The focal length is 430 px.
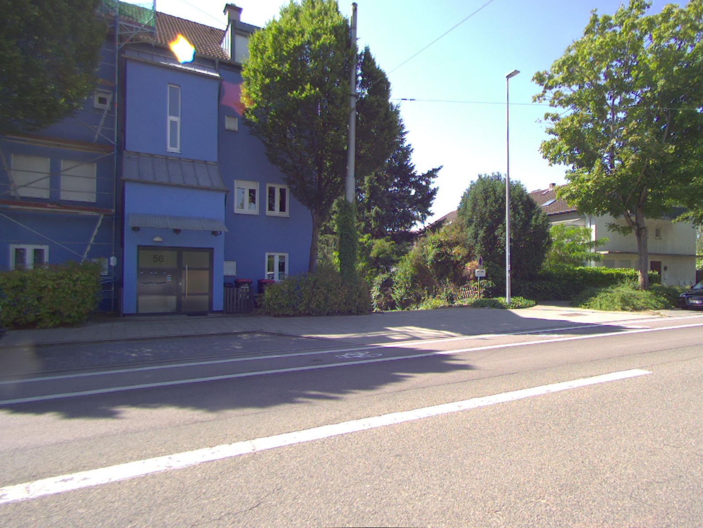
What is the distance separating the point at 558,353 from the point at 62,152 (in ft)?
51.8

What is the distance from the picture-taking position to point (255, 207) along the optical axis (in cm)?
1764

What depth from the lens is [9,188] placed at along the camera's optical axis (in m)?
14.1

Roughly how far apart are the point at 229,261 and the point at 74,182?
5555 mm

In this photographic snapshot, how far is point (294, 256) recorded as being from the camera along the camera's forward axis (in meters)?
18.3

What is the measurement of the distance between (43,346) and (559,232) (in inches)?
975

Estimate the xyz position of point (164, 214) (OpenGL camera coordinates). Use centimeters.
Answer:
(-574, 147, -1369)

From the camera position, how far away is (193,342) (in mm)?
9710

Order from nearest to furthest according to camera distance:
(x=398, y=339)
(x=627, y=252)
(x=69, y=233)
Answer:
(x=398, y=339)
(x=69, y=233)
(x=627, y=252)

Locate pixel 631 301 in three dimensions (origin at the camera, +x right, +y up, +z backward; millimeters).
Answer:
(13022, -1657, -19379)

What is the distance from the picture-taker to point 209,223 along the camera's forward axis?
14.4 m

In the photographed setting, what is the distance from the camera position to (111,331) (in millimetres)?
10369

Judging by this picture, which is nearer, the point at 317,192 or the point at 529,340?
the point at 529,340

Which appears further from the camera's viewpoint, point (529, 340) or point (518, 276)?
point (518, 276)

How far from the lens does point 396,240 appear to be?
114 ft

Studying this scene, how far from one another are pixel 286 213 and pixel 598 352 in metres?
13.2

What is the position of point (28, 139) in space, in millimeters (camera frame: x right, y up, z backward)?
(-10002, 3702, -14069)

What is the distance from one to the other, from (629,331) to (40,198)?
703 inches

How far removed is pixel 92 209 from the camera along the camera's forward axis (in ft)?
47.1

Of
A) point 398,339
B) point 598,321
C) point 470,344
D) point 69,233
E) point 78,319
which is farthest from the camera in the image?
point 69,233

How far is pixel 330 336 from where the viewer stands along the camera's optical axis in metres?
10.8

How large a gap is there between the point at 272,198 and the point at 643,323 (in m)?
16.3

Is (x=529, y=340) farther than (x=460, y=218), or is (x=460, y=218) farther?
(x=460, y=218)
